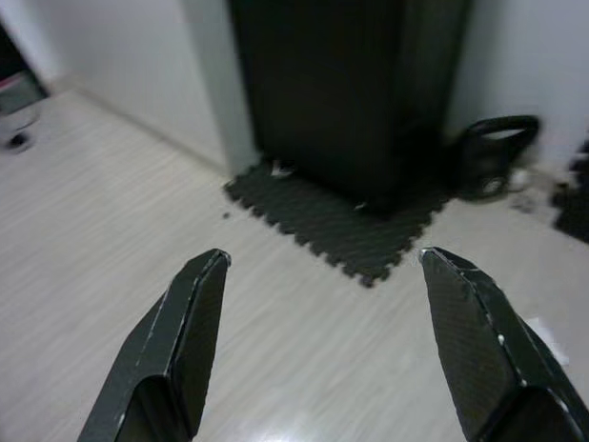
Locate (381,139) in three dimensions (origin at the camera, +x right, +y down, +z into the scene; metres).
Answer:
(0.195, -0.182, 0.866)

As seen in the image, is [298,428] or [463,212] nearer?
[298,428]

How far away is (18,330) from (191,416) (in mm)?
1106

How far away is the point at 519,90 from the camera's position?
0.947 m

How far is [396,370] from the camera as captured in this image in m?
0.807

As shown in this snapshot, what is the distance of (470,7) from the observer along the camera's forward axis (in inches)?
34.69

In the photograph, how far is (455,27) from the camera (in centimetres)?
86.0

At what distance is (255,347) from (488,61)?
88.7 cm

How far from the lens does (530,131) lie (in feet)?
3.174

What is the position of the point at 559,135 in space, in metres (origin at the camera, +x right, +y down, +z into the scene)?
(0.650, -0.209, 0.940)

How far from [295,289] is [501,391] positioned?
86.9cm

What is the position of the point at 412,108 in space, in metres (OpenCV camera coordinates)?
(0.265, -0.255, 0.872)

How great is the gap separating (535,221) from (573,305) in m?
0.240

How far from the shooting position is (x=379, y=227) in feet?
3.347

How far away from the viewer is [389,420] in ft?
2.455

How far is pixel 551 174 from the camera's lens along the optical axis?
39.79 inches

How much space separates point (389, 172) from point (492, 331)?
35.01 inches

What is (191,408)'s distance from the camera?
0.076 metres

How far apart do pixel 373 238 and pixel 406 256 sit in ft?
0.310
